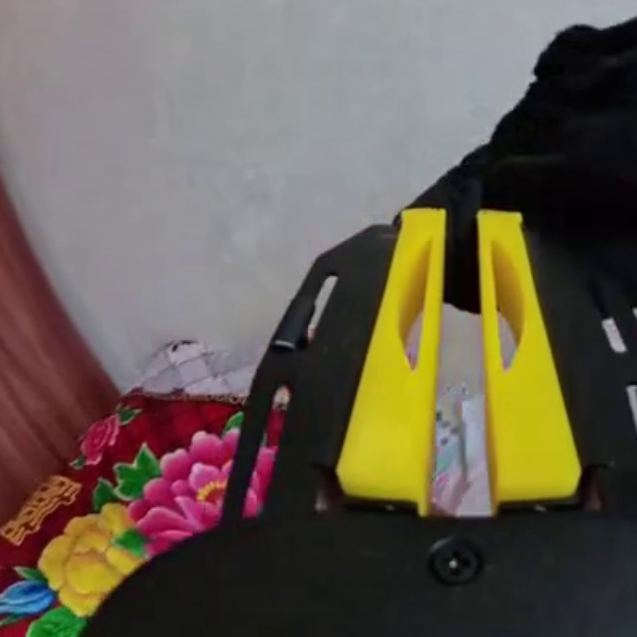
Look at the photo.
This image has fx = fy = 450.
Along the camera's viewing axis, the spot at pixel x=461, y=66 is 61.4 centimetres out.
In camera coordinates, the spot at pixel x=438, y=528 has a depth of 5.7 centimetres.
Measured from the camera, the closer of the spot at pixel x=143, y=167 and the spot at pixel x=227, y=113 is the spot at pixel x=227, y=113.
